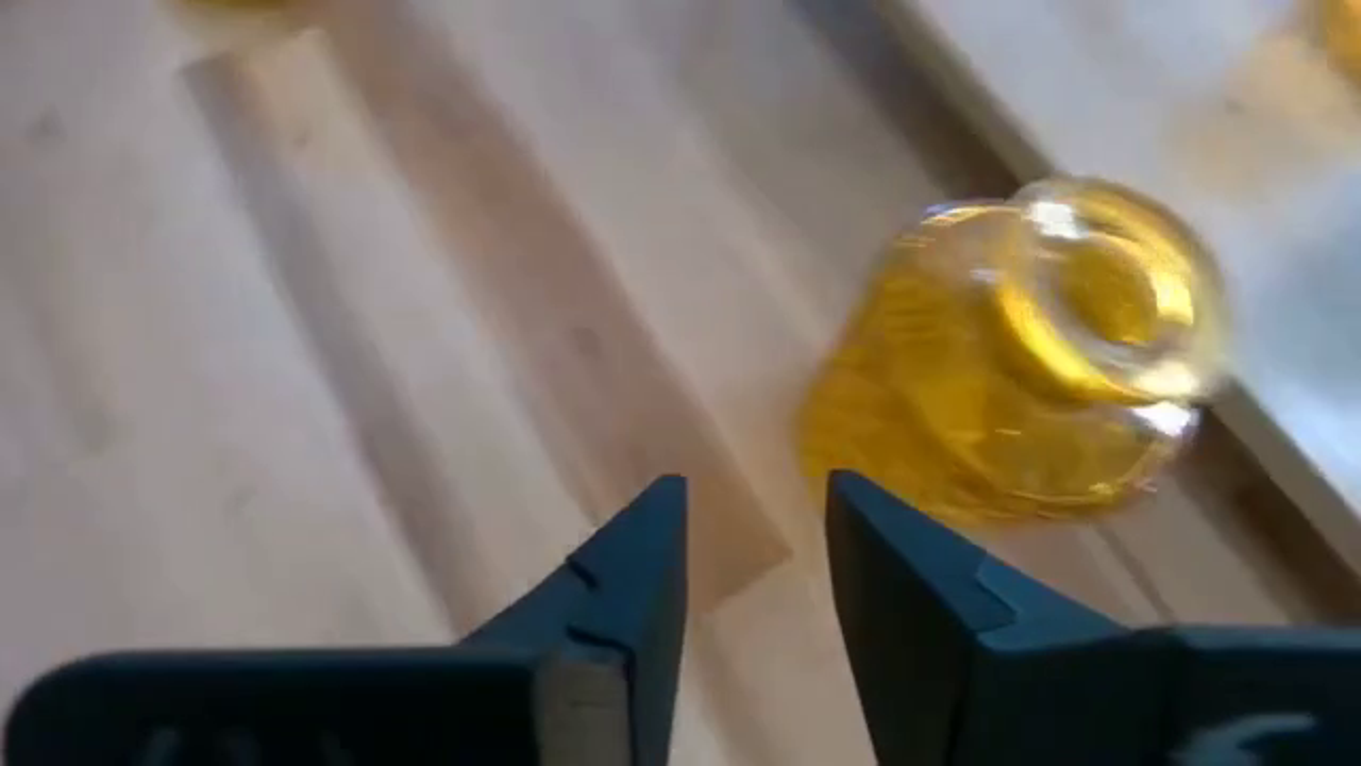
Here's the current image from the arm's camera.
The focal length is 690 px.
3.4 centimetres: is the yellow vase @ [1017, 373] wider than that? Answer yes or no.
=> Yes.
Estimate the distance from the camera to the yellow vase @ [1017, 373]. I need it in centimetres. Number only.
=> 12.1
